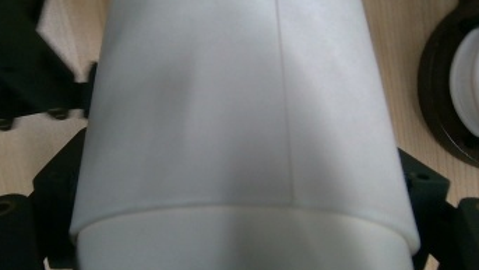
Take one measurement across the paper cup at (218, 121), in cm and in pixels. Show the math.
True size: about 7.4 cm
Endpoints: (88, 121), (390, 121)
Size in pixels = 390 - 88 = 302 px
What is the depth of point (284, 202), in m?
0.054
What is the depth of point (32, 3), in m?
0.115
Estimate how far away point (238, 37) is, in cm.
6.5
